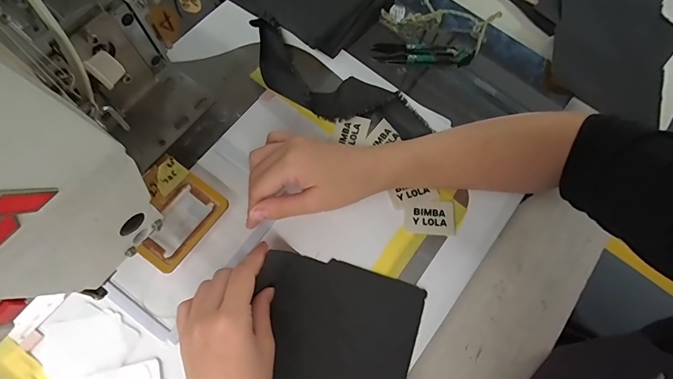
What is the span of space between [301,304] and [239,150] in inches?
6.40

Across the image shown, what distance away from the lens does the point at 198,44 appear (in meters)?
0.408

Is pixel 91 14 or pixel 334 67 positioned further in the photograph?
pixel 334 67

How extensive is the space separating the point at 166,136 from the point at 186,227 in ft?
0.277

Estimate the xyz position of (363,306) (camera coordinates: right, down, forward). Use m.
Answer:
(0.025, 0.108, 0.335)

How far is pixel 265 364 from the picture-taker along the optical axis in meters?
0.269

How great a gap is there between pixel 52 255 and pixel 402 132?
0.293 m

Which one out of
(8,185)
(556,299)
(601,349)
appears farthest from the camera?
(556,299)

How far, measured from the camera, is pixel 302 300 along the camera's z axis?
0.333m

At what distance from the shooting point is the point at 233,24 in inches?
16.21

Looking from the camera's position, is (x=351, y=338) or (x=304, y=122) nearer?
(x=351, y=338)

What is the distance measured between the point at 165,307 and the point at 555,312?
0.372m

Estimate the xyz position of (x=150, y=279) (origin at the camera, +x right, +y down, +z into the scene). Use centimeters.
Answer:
(-16.7, 8.1, 33.1)

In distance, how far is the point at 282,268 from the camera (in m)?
0.335

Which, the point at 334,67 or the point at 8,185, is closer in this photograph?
the point at 8,185

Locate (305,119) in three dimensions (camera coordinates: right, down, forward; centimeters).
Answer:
(-3.1, -7.2, 37.8)

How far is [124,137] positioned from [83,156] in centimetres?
19.0

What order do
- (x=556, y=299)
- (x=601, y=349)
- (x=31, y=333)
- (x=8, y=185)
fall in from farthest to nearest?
(x=556, y=299) → (x=31, y=333) → (x=601, y=349) → (x=8, y=185)

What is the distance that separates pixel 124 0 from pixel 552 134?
365mm

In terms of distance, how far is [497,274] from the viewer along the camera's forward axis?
359 mm

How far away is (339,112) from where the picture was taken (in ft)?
1.243

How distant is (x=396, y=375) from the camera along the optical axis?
321 millimetres

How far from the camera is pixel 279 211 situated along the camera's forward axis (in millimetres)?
298
